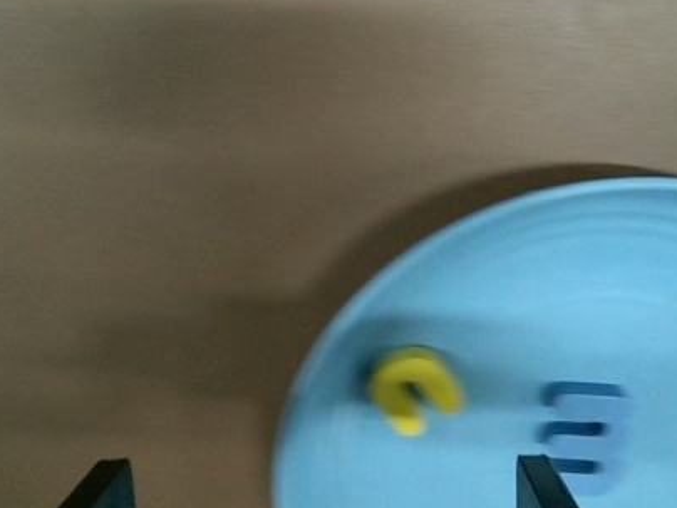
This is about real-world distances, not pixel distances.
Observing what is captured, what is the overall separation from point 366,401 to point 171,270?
7.3 cm

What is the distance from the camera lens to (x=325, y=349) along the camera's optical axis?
178 millimetres

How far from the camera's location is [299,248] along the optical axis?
197 mm

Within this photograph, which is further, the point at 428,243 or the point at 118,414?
the point at 118,414

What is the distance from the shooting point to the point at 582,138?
178 millimetres

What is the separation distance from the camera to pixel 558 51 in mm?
172

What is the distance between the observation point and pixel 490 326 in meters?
0.196

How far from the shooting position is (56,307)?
0.211 meters

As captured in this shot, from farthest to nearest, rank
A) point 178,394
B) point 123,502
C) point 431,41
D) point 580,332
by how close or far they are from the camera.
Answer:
point 178,394
point 580,332
point 431,41
point 123,502

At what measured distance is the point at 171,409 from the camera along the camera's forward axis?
219mm

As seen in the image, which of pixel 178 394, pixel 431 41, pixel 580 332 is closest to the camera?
pixel 431 41

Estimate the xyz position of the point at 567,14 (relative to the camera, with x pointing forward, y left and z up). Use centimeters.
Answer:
(16.9, -6.1, 6.4)

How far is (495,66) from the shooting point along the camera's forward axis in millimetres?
175

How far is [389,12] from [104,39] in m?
0.080

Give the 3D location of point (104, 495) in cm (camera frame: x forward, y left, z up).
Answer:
(13.7, 4.8, -4.9)

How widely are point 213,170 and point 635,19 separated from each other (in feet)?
0.409

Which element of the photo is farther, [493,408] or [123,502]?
[493,408]

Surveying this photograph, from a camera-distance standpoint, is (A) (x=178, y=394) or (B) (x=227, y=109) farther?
(A) (x=178, y=394)

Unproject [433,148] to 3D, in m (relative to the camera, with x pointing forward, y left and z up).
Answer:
(0.183, -0.027, 0.030)

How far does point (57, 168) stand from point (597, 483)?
0.193 meters

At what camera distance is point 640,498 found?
8.29 inches

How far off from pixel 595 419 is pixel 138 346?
147 millimetres

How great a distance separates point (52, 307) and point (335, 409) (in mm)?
96
